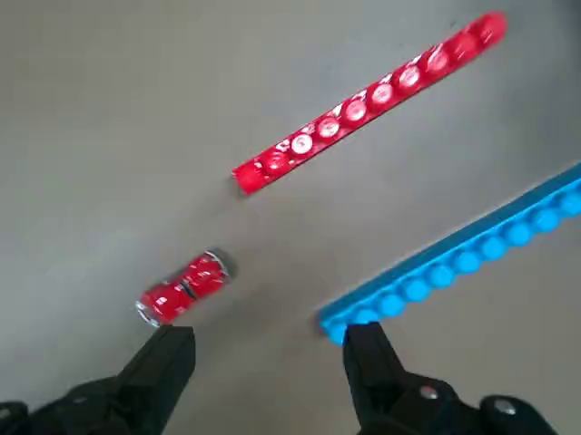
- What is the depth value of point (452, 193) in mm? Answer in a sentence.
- The distance between the lens and point (452, 193) is 413 mm.
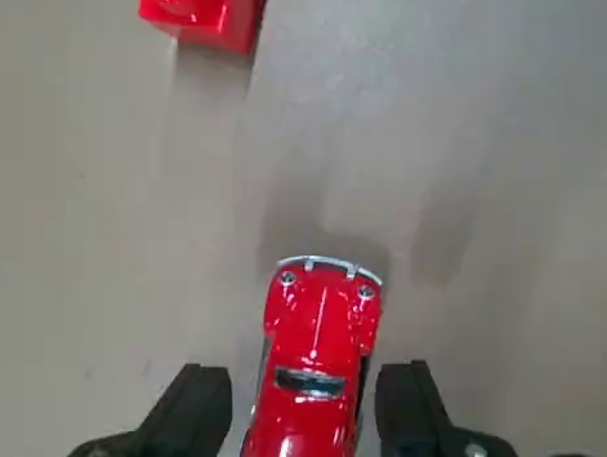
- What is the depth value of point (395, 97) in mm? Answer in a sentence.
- The distance between the lens and point (395, 97) is 201 mm.
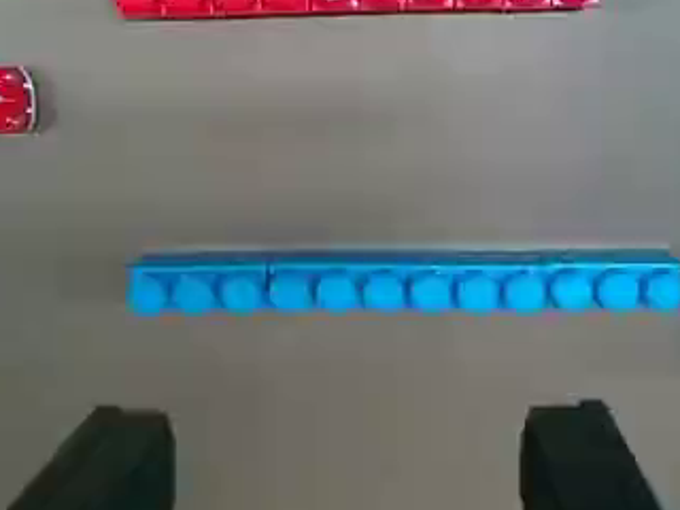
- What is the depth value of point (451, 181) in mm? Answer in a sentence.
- The distance between the lens and point (451, 181) is 564 mm.
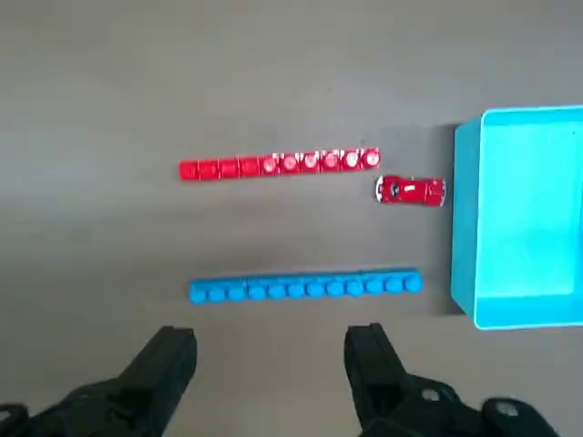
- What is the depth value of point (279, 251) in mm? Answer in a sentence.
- The distance between the lens and point (279, 251) is 593 mm.
